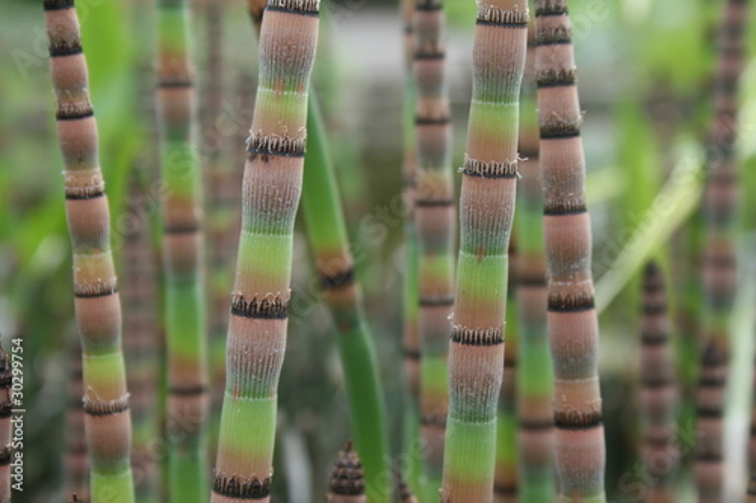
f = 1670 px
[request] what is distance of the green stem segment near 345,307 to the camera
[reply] roughly 49.4 centimetres
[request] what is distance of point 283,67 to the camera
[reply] roughly 38.7 centimetres
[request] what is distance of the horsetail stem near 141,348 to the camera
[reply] roughly 61.8 centimetres
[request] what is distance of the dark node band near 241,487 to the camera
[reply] roughly 39.9 centimetres
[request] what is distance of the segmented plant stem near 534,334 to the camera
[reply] roughly 49.0 centimetres
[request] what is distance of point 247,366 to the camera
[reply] roughly 39.5 centimetres
